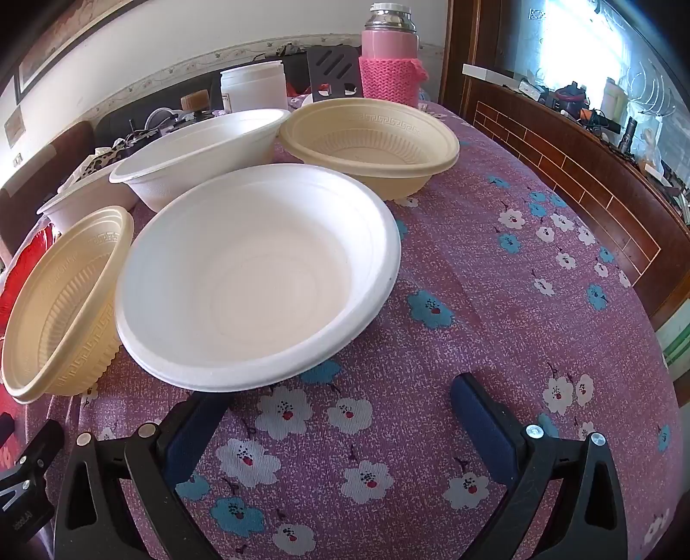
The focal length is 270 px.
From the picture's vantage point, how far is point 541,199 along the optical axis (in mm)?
194

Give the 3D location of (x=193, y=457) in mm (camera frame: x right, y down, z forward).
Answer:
(-51, 56, 69)

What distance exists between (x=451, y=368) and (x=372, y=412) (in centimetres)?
4.4

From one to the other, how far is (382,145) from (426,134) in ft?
0.163

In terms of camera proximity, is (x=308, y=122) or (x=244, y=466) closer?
(x=244, y=466)

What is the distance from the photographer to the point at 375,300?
8.5 cm

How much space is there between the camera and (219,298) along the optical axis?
0.130 meters

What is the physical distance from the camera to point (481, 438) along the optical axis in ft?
0.253

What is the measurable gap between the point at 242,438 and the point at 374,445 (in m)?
0.056

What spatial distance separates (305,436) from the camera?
0.099 m

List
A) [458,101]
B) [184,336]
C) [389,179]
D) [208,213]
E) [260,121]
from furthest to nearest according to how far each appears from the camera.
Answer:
[458,101]
[260,121]
[389,179]
[208,213]
[184,336]

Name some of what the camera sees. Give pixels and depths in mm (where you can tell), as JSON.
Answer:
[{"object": "large white bowl", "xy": [259, 276], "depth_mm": 137}, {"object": "cream bowl", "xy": [65, 302]}, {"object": "pink flask", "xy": [390, 65]}]

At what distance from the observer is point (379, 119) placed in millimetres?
222

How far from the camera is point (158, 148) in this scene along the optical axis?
0.176 meters

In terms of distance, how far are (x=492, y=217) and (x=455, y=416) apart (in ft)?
0.545

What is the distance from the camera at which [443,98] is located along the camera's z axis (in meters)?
1.117

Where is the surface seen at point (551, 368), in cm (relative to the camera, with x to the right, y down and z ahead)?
(12.0, 4.1, 11.1)

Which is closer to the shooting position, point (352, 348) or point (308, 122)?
point (352, 348)
